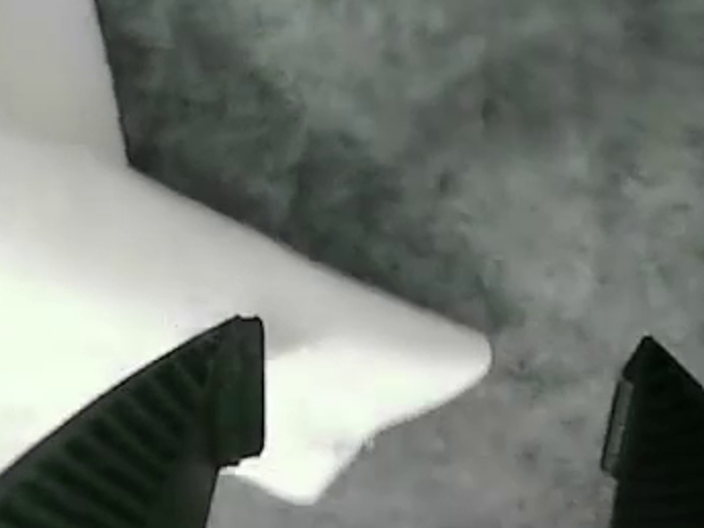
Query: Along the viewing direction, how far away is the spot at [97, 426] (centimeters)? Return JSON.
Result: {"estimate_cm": 10.5}
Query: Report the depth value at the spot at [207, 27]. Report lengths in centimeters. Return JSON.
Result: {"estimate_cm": 12.0}
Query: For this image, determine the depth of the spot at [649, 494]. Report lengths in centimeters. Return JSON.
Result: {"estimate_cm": 9.6}
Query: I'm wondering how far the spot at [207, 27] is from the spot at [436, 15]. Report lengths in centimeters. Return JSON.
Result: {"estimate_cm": 3.0}
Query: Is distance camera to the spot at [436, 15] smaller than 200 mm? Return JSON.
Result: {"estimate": true}
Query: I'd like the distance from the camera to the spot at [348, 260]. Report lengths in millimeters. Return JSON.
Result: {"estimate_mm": 149}
